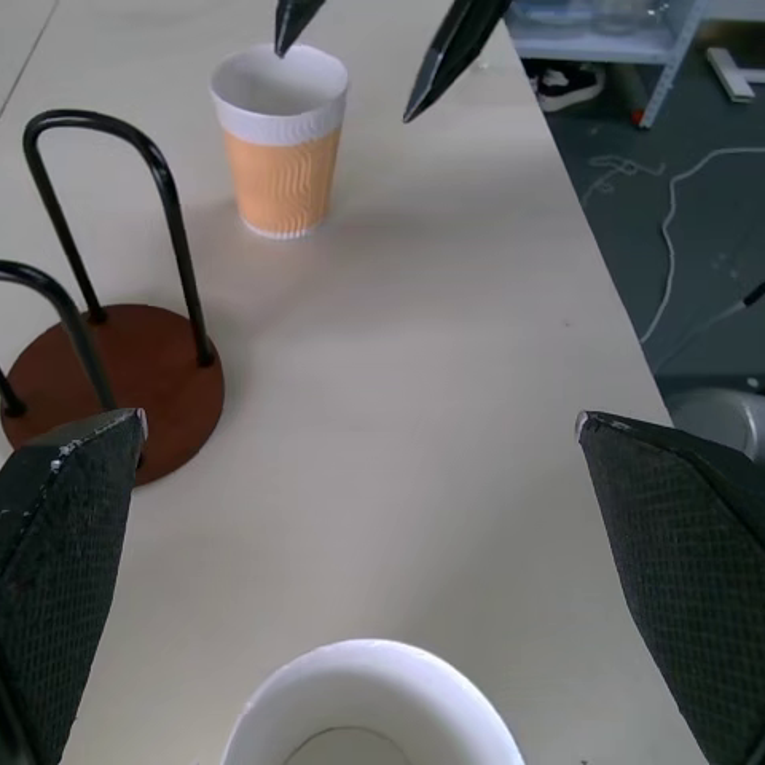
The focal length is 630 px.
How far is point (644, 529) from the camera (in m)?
0.082
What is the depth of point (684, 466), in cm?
7.4
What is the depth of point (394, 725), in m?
0.186
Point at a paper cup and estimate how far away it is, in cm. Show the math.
Position in the image: (278, 104)
Edges: (225, 141), (338, 141)
Span in pixels = 338 - 225 = 113 px
True span ≈ 5.7 cm
Depth = focal length × true span / span in pixels = 630 × 5.7 / 113 = 31.8 cm
